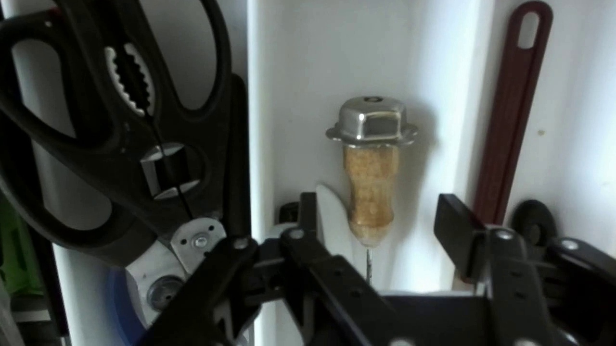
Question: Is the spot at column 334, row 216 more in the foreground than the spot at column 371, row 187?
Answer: no

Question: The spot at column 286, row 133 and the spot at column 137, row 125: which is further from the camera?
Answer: Farther: the spot at column 286, row 133

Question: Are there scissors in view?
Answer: Yes, there are.

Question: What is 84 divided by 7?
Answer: It's 12.

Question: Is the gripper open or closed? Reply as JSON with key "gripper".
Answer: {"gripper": "open"}

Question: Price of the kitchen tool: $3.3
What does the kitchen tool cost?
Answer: The kitchen tool costs $3.3.

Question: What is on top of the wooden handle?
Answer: A shiny metal cap.

